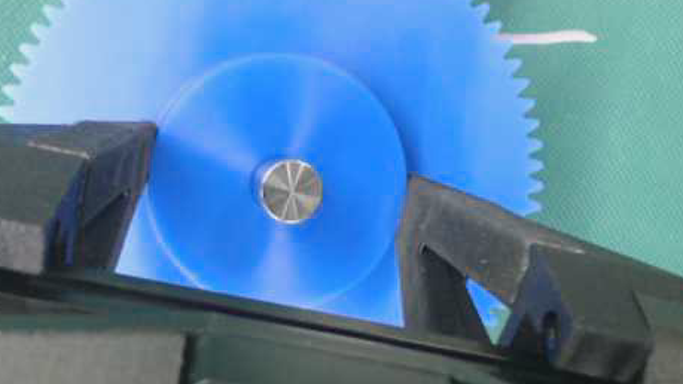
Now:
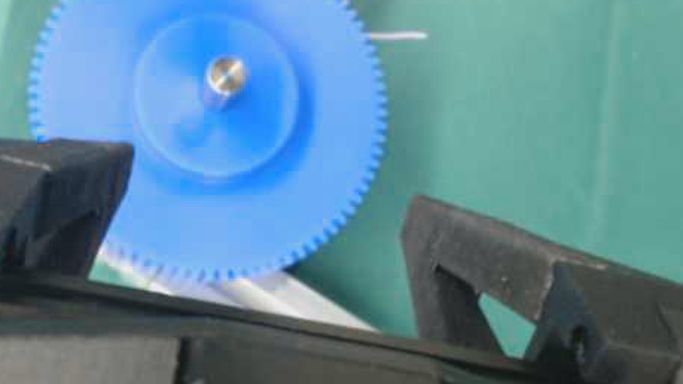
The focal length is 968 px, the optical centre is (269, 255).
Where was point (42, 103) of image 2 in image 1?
hidden
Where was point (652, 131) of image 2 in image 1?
out of view
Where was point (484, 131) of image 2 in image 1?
[669, 152]
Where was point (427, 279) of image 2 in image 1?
moved
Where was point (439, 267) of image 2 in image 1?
moved
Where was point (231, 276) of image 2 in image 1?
out of view
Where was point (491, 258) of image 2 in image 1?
moved
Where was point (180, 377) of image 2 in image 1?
on the gripper
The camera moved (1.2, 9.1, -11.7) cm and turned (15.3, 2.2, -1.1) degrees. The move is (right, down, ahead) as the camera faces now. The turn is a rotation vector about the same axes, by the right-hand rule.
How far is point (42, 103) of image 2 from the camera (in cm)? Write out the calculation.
In image 1: hidden, so can't triangulate
Estimated depth ≈ 30.8 cm
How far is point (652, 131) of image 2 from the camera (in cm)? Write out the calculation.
In image 1: out of view, so can't triangulate
Estimated depth ≈ 38.5 cm
